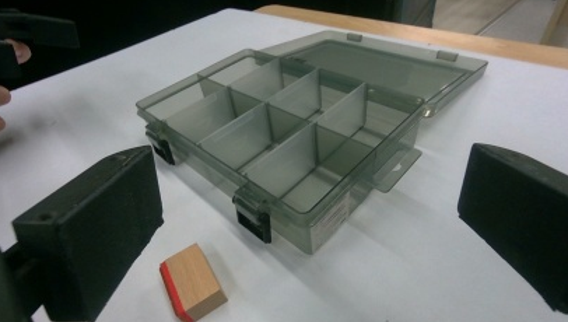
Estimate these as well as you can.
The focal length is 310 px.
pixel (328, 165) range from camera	22 centimeters
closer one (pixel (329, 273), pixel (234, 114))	pixel (329, 273)
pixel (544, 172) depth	7 centimeters
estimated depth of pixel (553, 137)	22 centimeters
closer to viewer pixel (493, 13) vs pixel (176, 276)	pixel (176, 276)
